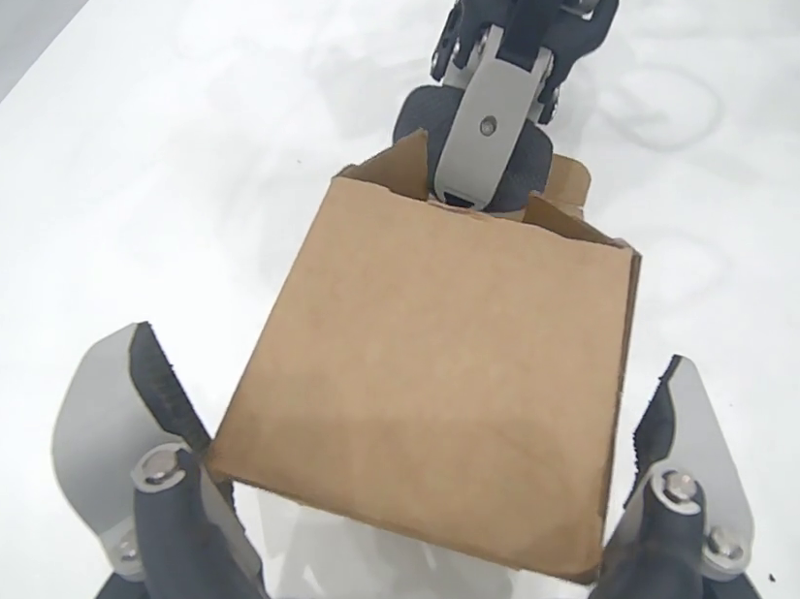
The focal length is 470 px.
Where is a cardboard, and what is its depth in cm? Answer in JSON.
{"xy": [431, 384], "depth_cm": 9.6}
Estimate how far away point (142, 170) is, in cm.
22.4
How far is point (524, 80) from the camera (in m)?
0.14
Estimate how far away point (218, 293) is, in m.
0.20
